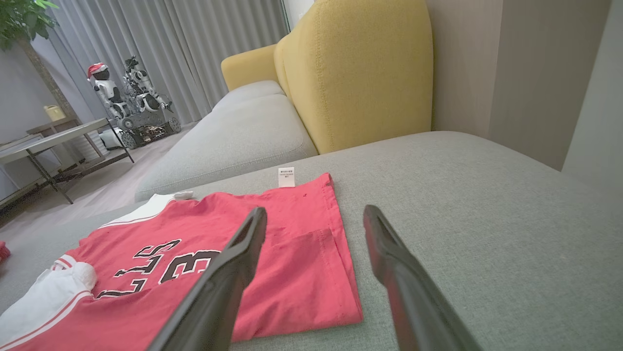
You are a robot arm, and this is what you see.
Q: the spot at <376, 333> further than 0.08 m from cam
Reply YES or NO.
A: YES
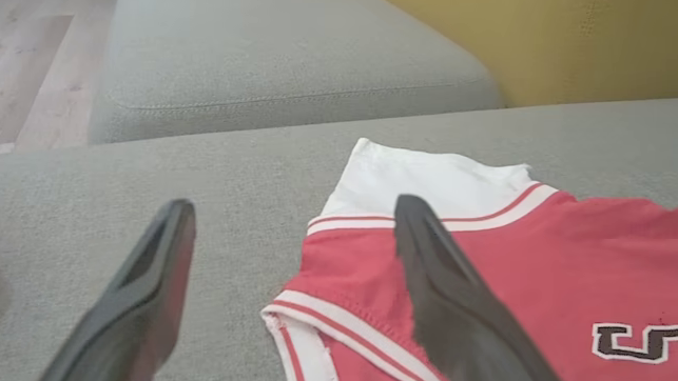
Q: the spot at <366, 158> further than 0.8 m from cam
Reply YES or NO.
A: NO
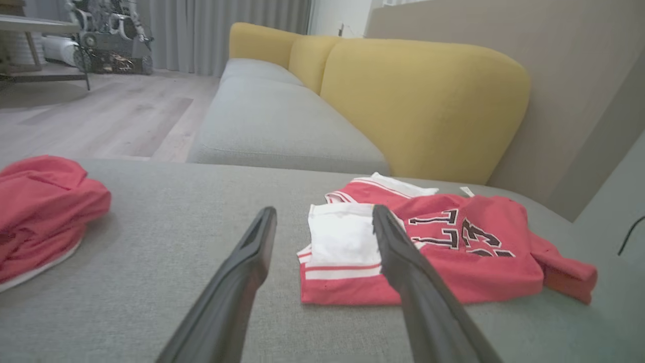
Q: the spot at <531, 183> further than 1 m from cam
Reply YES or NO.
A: NO
